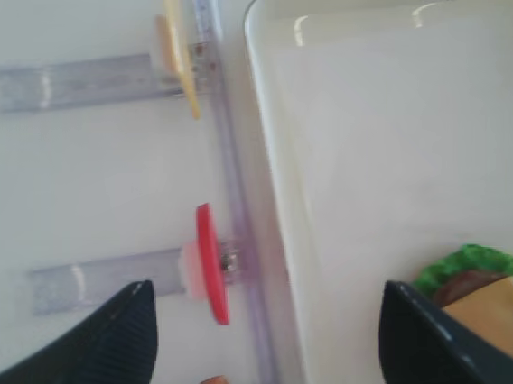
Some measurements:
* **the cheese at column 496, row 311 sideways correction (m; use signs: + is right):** 0.15
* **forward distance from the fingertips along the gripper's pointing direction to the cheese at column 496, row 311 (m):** 0.14
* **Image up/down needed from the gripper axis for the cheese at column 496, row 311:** down
